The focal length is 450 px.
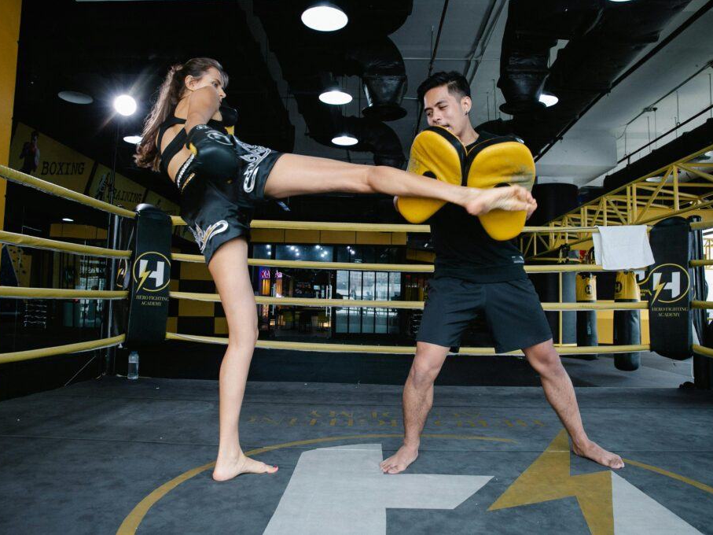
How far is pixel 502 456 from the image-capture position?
1.31 metres

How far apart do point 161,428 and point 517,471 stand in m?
1.18

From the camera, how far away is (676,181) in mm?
4741

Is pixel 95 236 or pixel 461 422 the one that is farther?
pixel 95 236

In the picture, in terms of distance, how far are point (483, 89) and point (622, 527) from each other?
6663 millimetres

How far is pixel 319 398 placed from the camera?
208cm

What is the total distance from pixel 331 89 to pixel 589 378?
3654 mm

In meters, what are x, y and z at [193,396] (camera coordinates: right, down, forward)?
(-0.76, 0.60, 2.10)

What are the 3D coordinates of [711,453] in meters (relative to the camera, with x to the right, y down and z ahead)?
(1.09, 0.57, 1.35)

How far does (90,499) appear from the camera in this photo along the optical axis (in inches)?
40.2

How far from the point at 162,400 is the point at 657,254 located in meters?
2.56

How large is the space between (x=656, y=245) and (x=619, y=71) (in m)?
2.84

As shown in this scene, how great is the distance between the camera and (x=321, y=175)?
1.11 meters

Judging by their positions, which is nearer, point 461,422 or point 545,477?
point 545,477

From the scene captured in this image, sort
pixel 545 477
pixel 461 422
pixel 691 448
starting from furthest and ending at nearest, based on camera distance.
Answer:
pixel 461 422 → pixel 691 448 → pixel 545 477

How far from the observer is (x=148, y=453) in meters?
1.32

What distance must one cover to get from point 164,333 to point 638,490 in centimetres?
208

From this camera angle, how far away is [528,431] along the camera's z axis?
1.58 metres

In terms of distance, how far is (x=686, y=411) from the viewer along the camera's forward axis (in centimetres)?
187

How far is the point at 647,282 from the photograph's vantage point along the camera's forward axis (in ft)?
7.77

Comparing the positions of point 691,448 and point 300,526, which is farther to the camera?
point 691,448

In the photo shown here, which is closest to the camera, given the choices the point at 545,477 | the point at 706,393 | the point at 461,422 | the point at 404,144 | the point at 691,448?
the point at 545,477

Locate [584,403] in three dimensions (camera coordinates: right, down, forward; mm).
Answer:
(1052, 625, 2040)
